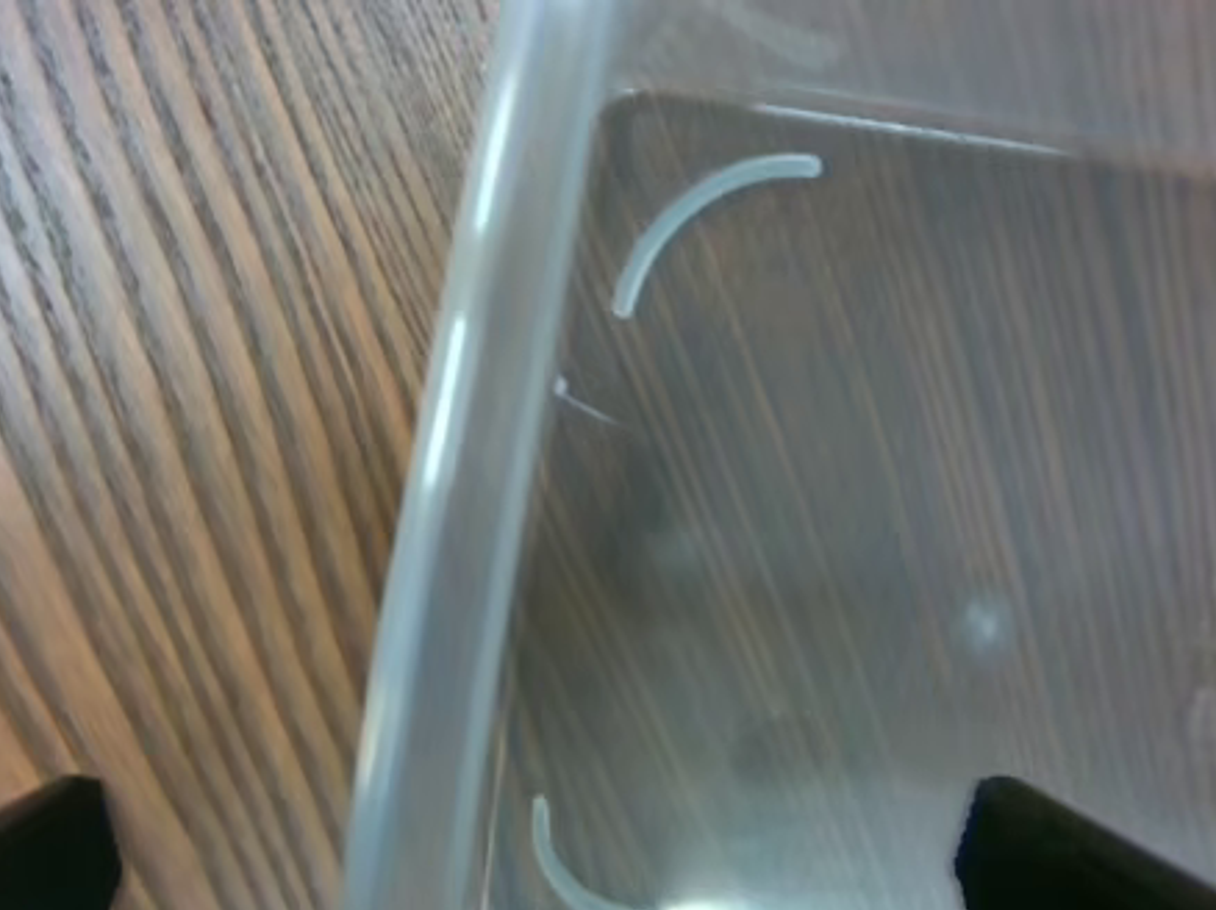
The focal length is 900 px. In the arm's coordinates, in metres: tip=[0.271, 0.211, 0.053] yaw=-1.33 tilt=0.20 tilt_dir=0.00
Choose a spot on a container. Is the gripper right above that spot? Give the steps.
Container: pixel (923, 470)
Where the gripper would land: (521, 600)
Offset right in the image ≈ 0.070 m
Offset up in the image ≈ 0.023 m
Image right, in the arm's axes = (cos(yaw), sin(yaw)) = (cos(-1.33), sin(-1.33)) = (0.238, -0.971)
Image up, in the arm's axes = (-sin(yaw), cos(yaw)) = (0.971, 0.238)
Move = offset right × image right + offset up × image up = 0.070 × (0.238, -0.971) + 0.023 × (0.971, 0.238) = (0.039, -0.062) m
New position = tip + move = (0.271, 0.211) + (0.039, -0.062) = (0.310, 0.149) m
Distance to move = √(0.039² + (-0.062)²) = 0.073 m
Lined up (within 0.02 m)? 0.073 ≥ 0.02, so no
